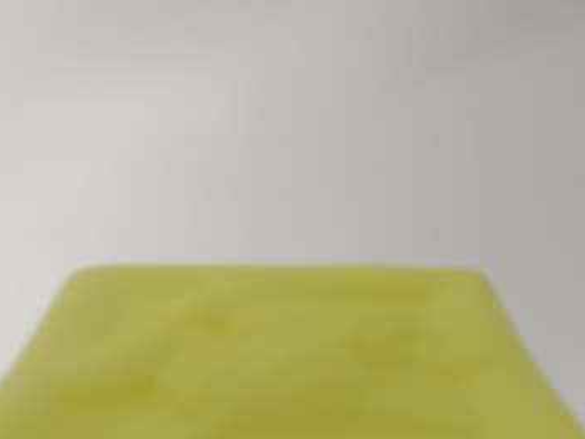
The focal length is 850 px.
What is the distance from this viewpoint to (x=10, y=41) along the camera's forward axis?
25.6 cm

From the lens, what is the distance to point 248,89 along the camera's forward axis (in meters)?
0.259

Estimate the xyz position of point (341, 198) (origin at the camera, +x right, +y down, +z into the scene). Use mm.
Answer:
(15, -7, 268)

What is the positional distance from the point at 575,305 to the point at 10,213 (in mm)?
184

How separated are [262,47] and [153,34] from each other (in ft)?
0.107

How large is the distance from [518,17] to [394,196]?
0.064 meters

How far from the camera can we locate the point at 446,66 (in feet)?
0.847

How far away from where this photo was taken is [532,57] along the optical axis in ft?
0.845

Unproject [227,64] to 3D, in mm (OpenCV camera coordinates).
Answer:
(-20, -47, 258)

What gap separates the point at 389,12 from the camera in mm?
254

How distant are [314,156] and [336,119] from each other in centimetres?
1.3

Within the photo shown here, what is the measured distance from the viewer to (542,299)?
277 mm

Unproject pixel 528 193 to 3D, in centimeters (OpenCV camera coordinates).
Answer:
(7.4, -0.8, 26.8)

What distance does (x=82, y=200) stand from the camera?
26.8 centimetres

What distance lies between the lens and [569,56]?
0.257 meters

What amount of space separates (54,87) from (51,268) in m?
0.058

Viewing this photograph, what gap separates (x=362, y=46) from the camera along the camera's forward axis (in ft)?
0.841

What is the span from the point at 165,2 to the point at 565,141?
0.128 metres
